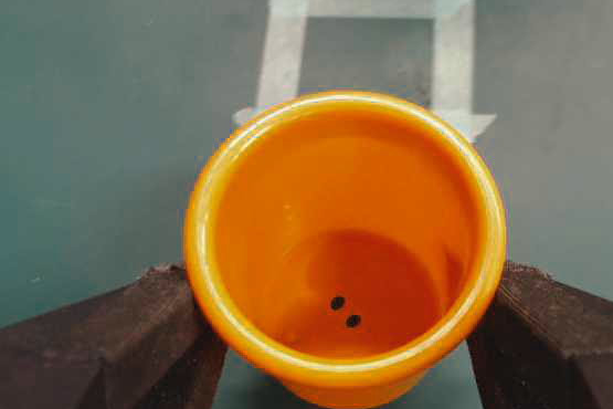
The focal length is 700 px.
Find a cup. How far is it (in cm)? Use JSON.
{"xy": [345, 232], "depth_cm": 16.2}
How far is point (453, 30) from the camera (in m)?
0.212
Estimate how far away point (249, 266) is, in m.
0.149
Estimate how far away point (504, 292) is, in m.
0.116
